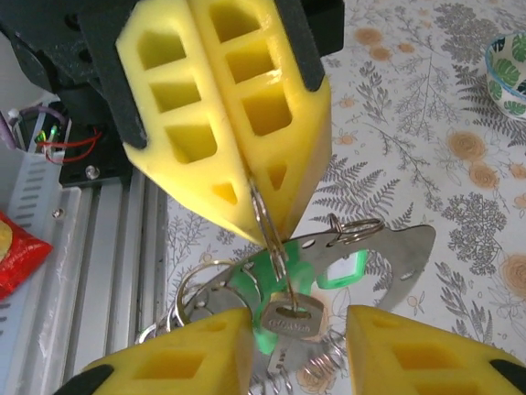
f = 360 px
1. Is the gripper's aim off the key at (302, 323) by no more than 20 millimetres? Return a boolean.
true
